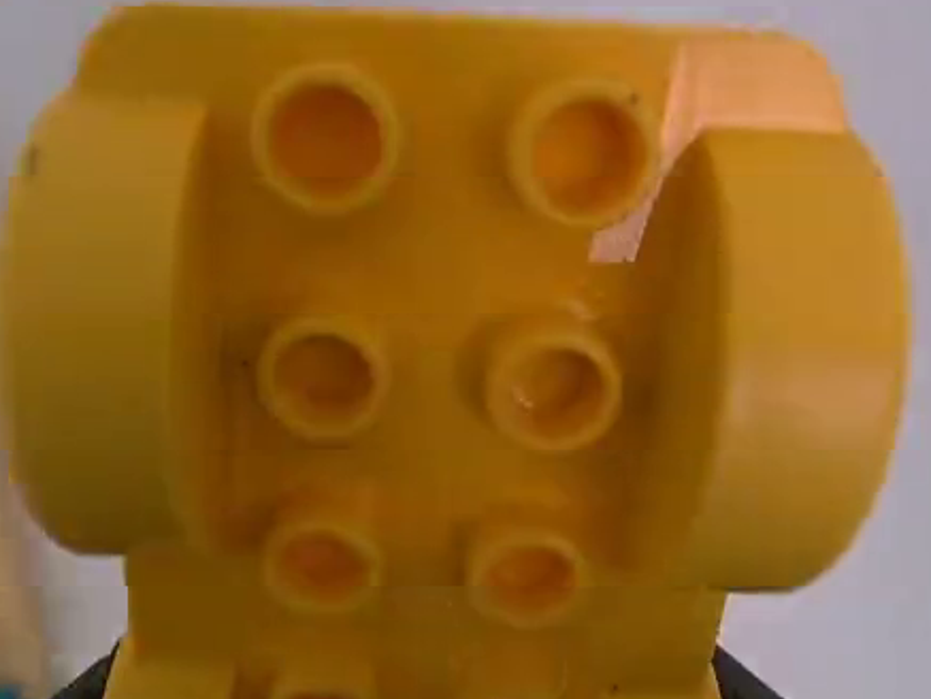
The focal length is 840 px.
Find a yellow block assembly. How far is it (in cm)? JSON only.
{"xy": [437, 295], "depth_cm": 6.2}
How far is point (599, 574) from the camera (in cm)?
6.8
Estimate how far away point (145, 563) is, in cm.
7.1
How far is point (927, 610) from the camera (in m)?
0.248
